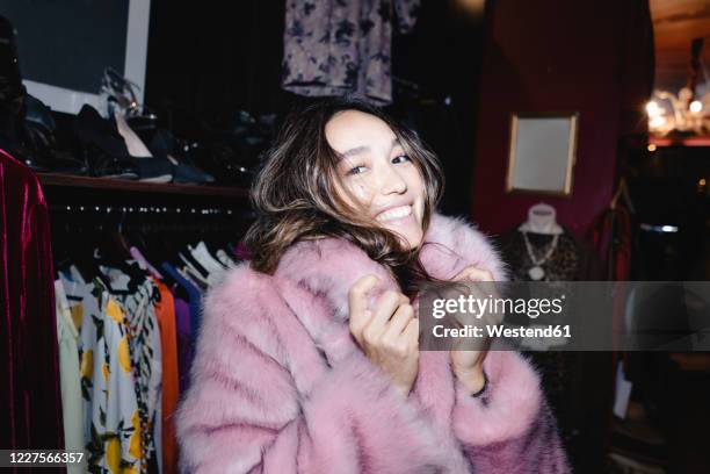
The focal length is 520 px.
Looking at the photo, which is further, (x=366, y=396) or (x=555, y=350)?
(x=555, y=350)

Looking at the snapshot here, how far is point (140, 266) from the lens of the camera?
1.35 metres

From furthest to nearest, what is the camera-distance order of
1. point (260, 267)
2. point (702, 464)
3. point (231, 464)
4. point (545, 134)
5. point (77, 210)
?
1. point (545, 134)
2. point (702, 464)
3. point (77, 210)
4. point (260, 267)
5. point (231, 464)

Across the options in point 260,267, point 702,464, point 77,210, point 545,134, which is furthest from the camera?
point 545,134

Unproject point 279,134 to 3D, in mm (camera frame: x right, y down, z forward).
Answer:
(-142, -192, 977)

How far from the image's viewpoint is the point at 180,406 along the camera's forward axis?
885mm

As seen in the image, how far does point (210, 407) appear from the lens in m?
0.78

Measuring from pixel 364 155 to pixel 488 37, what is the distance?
2.11 meters

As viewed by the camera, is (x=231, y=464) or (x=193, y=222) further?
(x=193, y=222)

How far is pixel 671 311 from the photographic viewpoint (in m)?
1.70

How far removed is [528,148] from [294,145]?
1.94 metres

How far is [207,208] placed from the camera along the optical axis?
5.79ft

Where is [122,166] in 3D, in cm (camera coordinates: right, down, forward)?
(-57, -17, 129)

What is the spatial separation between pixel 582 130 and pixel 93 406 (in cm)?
226

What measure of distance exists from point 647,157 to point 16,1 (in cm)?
220

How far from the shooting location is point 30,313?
944 millimetres

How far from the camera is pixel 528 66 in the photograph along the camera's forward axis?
258 centimetres

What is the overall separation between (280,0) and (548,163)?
1.44 m

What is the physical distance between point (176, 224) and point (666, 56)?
1767 millimetres

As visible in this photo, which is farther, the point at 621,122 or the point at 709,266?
the point at 621,122

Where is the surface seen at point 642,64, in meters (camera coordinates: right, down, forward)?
(1.15, -0.69, 2.09)

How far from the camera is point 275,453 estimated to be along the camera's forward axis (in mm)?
745

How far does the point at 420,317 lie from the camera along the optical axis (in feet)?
3.12
